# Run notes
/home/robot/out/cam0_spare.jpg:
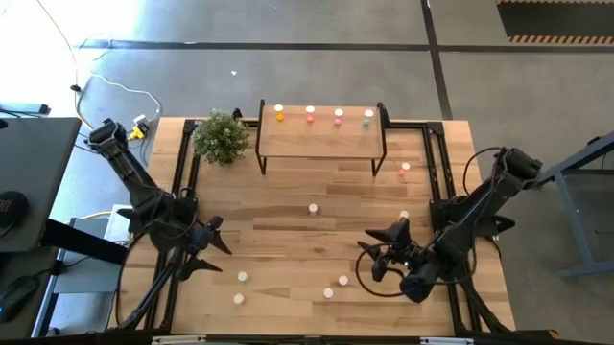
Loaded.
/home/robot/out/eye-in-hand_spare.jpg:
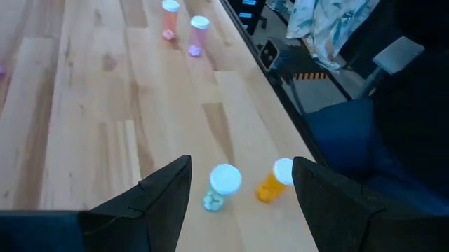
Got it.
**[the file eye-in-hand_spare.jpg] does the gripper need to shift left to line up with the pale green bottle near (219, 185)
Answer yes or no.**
Yes.

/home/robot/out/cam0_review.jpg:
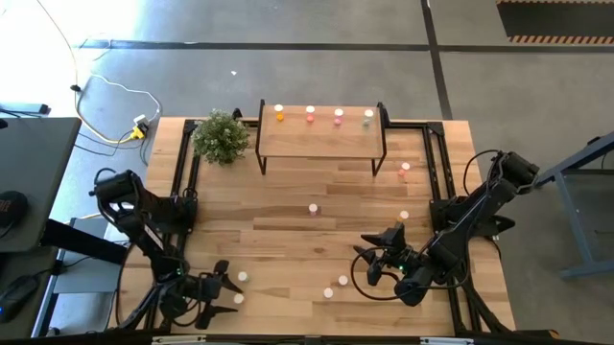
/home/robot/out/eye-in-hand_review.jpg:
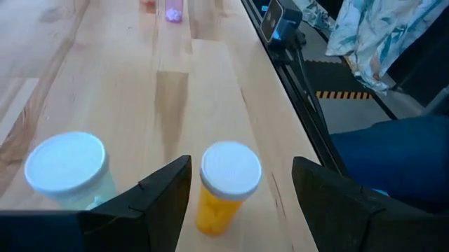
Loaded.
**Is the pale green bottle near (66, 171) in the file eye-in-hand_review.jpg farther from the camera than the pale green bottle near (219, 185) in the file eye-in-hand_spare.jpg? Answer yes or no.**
No.

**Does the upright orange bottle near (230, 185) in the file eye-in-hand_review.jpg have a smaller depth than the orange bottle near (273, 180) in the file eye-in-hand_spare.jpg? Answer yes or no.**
Yes.

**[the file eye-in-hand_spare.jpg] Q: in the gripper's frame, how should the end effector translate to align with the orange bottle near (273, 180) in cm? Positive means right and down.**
(+3.8, +7.4)

